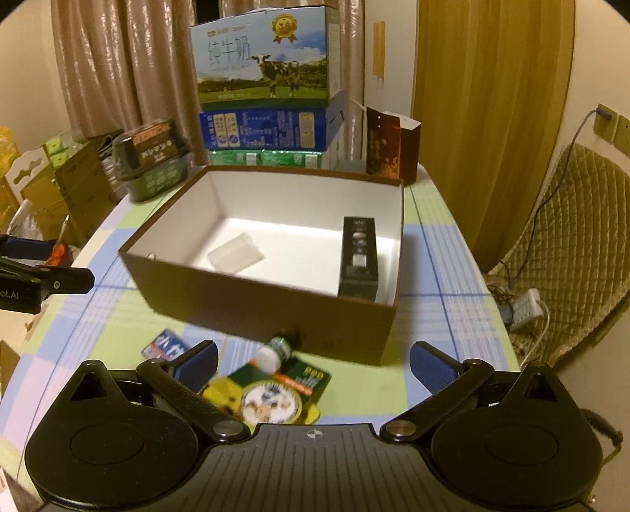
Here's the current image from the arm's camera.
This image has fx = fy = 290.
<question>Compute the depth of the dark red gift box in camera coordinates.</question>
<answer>Close to 0.562m.</answer>
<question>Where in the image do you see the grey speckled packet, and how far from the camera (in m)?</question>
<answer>There isn't a grey speckled packet in this view.</answer>
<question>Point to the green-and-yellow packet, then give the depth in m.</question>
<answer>(271, 396), 0.281m</answer>
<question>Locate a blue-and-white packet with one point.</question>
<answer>(167, 344)</answer>
